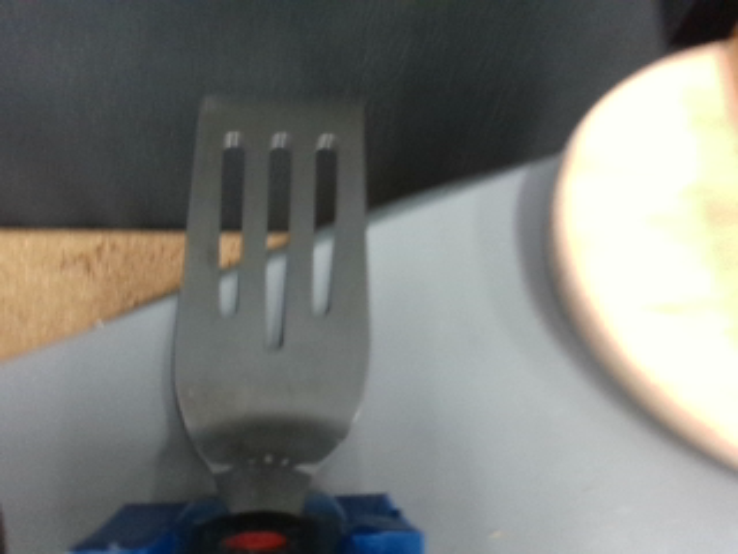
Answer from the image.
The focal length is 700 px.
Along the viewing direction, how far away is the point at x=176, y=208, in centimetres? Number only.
41.5

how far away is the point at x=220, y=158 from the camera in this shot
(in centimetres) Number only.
17.4

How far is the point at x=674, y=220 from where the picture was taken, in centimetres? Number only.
16.0

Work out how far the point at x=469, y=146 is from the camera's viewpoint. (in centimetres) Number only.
37.7

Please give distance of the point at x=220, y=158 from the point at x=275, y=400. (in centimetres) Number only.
6.3

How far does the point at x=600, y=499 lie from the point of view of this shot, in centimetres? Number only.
15.1

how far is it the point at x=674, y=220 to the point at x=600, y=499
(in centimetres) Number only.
6.4

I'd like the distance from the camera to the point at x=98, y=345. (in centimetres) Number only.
15.2

